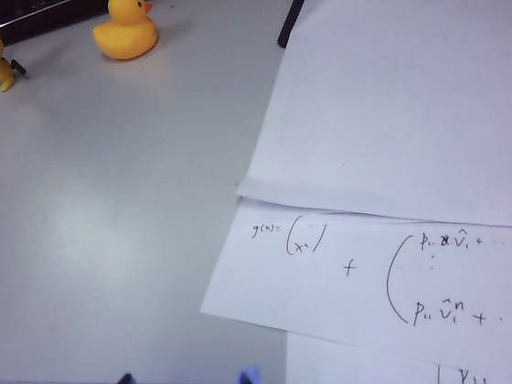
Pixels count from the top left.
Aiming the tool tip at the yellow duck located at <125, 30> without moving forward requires 7.3 cm to the left and 3.7 cm up.
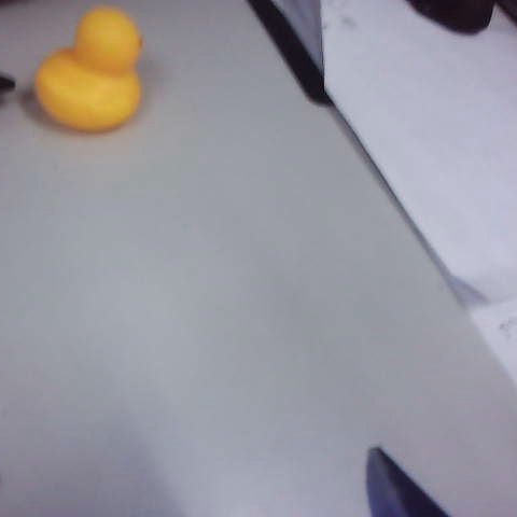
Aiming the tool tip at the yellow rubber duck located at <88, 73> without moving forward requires 5.0 cm to the left and 4.7 cm up.
